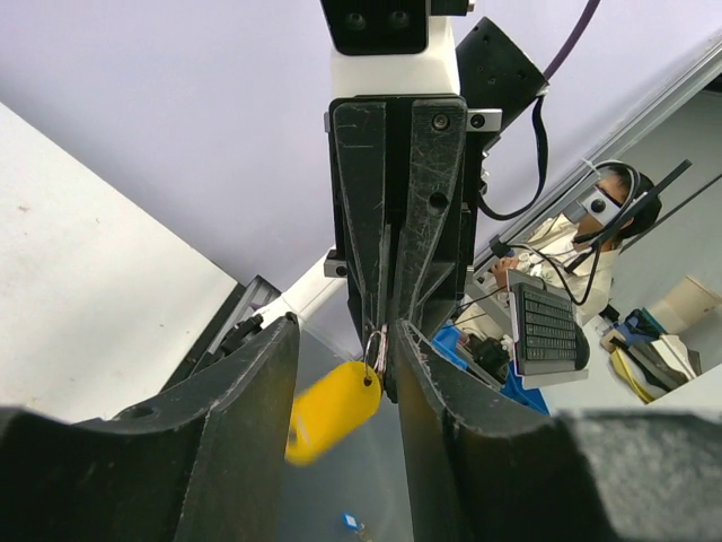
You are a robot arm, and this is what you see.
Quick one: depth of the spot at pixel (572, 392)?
Roughly 2691 mm.
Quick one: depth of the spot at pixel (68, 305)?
Roughly 593 mm.
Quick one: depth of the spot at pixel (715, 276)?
Roughly 2732 mm.
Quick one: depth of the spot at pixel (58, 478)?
Roughly 39 mm.
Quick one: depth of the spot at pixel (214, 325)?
Roughly 760 mm.
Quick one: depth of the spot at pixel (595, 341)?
Roughly 2835 mm.
